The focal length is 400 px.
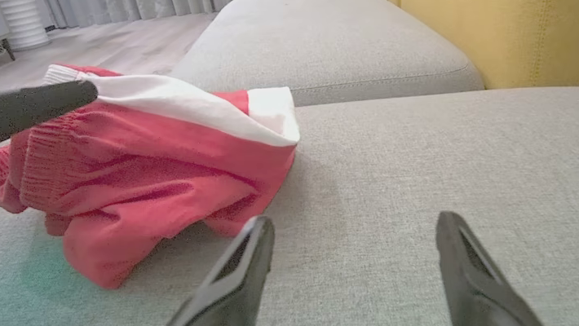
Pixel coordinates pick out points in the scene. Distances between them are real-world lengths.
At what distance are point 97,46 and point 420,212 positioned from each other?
10.224ft

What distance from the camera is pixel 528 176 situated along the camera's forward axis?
0.265 meters

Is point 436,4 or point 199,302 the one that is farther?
point 436,4

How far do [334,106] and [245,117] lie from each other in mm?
238

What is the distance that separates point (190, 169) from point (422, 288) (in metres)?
0.139

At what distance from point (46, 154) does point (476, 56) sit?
71.1 cm

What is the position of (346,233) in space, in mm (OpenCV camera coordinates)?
(35, 43, 239)

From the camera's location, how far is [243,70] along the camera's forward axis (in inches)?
27.19

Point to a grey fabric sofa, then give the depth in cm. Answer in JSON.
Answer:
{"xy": [560, 211], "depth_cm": 22.8}

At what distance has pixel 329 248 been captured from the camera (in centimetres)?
23.0

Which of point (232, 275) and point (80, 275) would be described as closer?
point (232, 275)

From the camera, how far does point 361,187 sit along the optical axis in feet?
0.912

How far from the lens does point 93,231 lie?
214 mm

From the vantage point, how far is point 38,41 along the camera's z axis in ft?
10.371

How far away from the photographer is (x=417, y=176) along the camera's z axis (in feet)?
0.919

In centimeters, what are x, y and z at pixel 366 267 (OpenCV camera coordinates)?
(4.2, 5.8, 21.4)

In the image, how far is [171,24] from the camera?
337.9 cm

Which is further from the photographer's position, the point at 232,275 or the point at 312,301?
the point at 312,301
